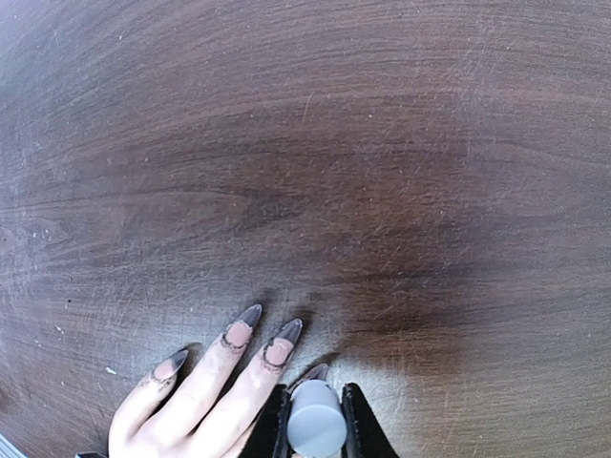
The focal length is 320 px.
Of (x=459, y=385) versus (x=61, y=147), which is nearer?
(x=459, y=385)

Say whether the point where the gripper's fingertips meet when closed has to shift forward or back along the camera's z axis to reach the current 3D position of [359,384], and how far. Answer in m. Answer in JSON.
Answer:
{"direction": "forward", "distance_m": 0.039}

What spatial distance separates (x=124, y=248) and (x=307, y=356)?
0.116 meters

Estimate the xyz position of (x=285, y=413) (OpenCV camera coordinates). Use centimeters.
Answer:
(-0.6, 4.7, 7.3)

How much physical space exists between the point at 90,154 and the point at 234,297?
0.445 ft

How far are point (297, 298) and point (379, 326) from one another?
0.122ft

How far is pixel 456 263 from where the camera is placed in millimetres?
122

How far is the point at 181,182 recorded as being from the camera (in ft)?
0.501

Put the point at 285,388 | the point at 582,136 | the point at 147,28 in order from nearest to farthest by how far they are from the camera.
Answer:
the point at 285,388 → the point at 582,136 → the point at 147,28

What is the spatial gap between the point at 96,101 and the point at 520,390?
0.292 metres

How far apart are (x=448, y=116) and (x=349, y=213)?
0.059 metres

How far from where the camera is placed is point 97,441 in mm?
176

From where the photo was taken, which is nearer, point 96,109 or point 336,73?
point 336,73

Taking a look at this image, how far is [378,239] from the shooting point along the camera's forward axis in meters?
0.130

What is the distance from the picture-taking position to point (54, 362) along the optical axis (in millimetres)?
185

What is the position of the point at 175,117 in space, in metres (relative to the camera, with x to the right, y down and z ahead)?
(-0.071, -0.058, 0.155)

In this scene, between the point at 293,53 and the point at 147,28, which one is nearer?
the point at 293,53

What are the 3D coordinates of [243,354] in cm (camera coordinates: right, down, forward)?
(-3.1, 6.0, 14.2)

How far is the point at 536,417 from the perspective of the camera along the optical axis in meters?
0.110

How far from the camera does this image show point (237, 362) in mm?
130

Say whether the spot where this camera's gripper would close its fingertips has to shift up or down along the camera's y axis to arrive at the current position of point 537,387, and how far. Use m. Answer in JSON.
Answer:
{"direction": "down", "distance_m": 0.019}

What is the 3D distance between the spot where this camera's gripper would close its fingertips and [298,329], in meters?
0.035

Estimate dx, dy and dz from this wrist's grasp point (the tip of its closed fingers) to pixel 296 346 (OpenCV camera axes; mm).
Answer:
(-8, -1, 46)

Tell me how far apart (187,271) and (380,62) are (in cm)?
13.4

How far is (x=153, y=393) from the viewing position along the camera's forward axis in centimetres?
13.9

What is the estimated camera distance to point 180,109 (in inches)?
6.07

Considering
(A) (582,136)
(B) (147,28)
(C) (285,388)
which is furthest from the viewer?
(B) (147,28)
